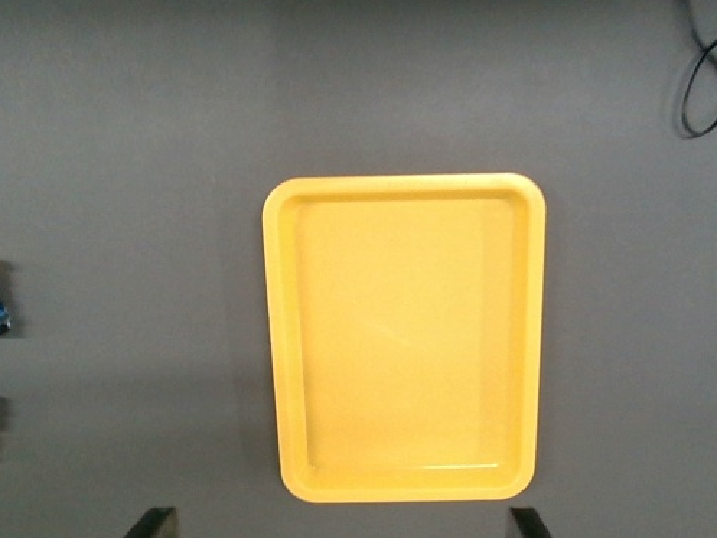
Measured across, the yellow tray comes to 10.4 in.
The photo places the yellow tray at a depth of 22.1 in.
